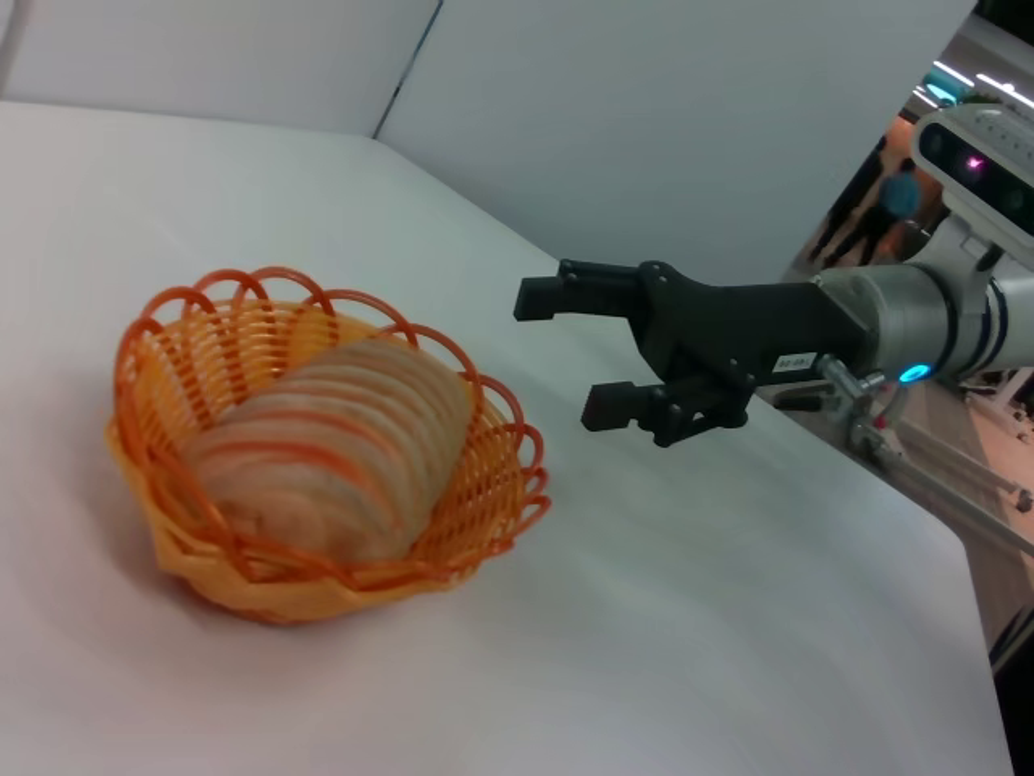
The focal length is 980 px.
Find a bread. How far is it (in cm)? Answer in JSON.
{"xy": [332, 464], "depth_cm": 28.0}
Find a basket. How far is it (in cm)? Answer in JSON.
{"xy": [184, 371], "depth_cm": 30.9}
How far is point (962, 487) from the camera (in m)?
3.22
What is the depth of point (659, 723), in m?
0.34
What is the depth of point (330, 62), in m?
0.74
